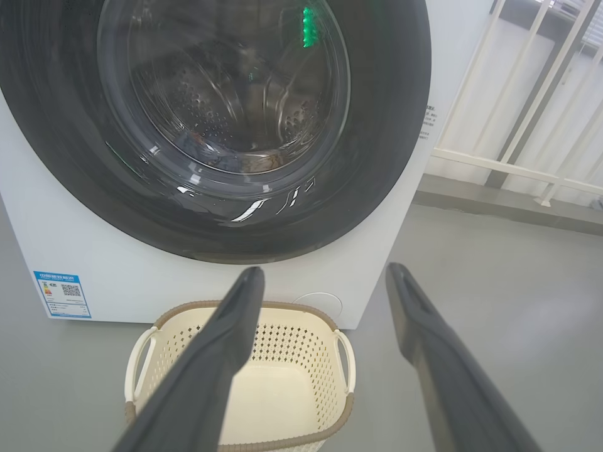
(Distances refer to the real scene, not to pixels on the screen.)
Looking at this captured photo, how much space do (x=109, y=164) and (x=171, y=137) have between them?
3.64 inches

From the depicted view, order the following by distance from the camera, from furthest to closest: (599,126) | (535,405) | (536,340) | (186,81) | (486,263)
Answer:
(599,126) → (486,263) → (536,340) → (535,405) → (186,81)

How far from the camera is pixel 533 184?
5.171ft

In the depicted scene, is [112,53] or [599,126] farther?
[599,126]

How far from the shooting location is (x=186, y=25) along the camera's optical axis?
0.375 meters

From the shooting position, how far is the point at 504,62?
120.1 centimetres

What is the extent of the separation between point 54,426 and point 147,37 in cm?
54.3

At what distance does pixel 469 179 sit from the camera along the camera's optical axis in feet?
5.264

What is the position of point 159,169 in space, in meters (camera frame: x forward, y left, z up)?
(0.434, 0.192, 0.076)

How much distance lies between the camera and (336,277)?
56.5cm

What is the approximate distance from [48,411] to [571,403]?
3.206 ft

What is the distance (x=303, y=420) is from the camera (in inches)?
19.98

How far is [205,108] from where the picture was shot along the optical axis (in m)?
0.434

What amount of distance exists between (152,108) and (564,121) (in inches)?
69.77

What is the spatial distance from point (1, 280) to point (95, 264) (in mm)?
310

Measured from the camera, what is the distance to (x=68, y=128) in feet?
1.178

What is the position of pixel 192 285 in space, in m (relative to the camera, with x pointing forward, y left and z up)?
(0.546, 0.185, -0.104)

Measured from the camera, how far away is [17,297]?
61.9 centimetres

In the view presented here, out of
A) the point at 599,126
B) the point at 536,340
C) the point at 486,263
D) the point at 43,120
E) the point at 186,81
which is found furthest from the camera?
the point at 599,126

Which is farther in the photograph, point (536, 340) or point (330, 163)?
point (536, 340)

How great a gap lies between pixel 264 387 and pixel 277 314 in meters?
0.131

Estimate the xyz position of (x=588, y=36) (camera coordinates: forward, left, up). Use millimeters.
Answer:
(1124, -1222, 819)

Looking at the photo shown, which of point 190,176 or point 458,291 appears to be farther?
point 458,291
